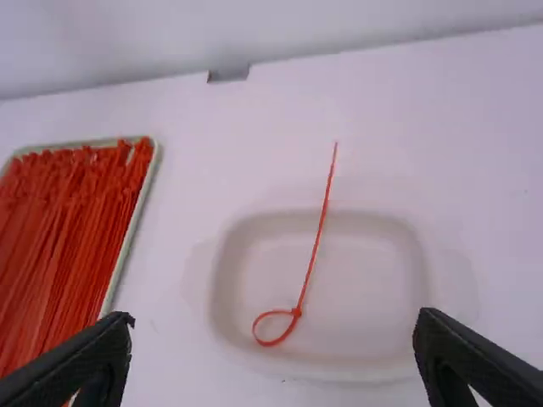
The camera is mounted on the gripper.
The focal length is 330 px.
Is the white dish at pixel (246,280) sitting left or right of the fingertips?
left
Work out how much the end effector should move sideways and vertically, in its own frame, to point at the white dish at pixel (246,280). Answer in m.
0.027 m to the left, then 0.135 m down
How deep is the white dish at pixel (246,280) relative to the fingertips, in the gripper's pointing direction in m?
0.194 m
